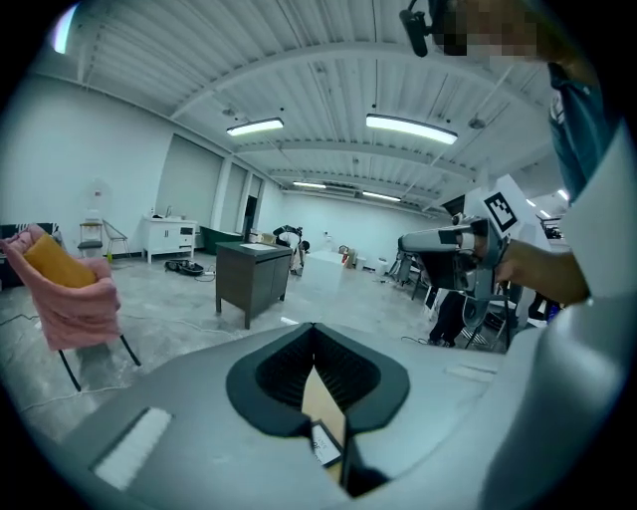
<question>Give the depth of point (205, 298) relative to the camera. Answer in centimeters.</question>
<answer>155.0 cm, roughly.</answer>
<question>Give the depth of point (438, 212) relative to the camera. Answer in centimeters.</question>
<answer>I'd say 435.2 cm.</answer>
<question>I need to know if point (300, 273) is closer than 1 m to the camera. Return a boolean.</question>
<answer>False</answer>
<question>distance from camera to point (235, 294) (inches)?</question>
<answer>Somewhere near 50.4 in.</answer>
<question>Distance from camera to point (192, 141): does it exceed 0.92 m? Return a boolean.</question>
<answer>True</answer>
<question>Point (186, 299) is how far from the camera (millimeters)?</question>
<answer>1393 mm, roughly.</answer>
